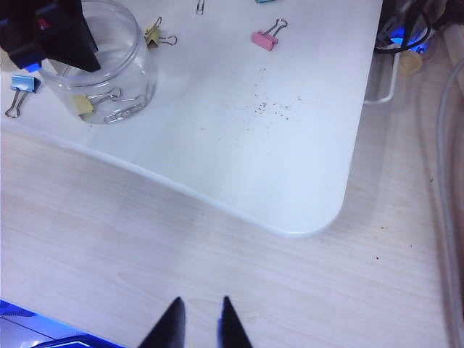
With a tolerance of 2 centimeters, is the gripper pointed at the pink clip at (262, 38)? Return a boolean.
false

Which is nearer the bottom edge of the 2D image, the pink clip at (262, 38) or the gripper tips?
the gripper tips

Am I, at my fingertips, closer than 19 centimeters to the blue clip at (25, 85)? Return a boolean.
false

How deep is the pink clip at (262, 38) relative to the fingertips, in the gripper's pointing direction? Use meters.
0.331 meters

